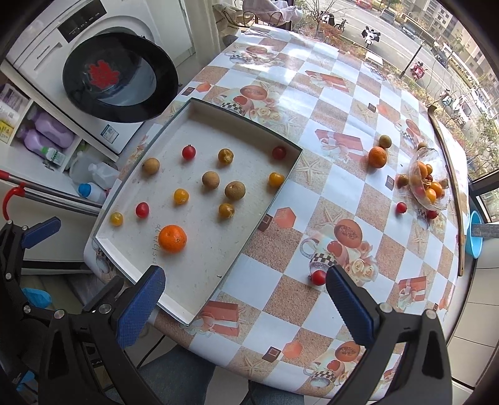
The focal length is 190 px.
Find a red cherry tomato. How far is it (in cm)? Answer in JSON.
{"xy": [142, 208], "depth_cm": 25.6}
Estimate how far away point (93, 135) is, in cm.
65.9
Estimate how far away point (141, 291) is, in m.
0.081
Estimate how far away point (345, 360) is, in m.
0.218
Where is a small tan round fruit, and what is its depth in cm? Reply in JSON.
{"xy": [234, 190], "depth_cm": 24.9}
